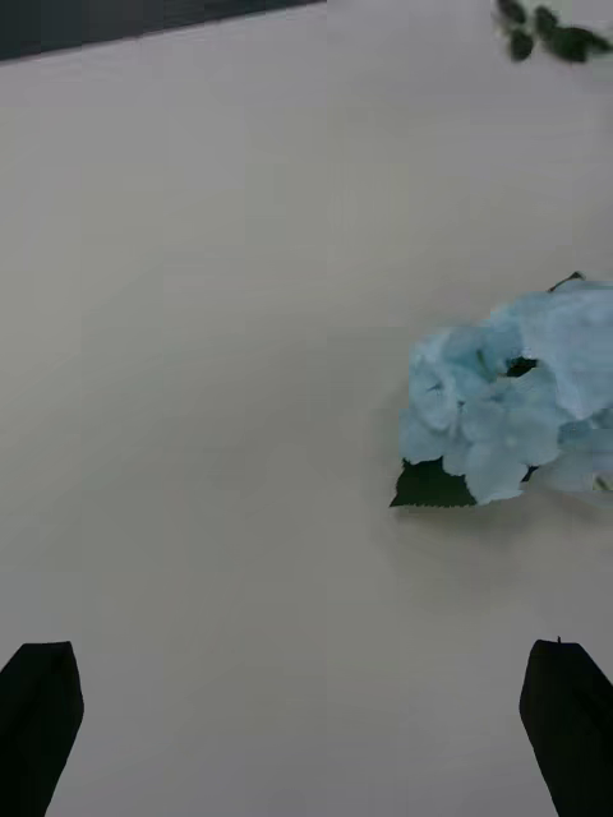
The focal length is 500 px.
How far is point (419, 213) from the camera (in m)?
0.437
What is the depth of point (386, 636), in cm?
30.0
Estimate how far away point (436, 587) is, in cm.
31.7
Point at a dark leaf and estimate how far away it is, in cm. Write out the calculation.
Position in the image: (424, 483)
Endpoints: (398, 482), (465, 483)
Size in pixels = √((465 - 398)² + (483 - 482)²) = 67 px
True size ≈ 4.4 cm
Distance = focal length · true size / size in pixels = 500 · 4.4 / 67 = 32.8 cm
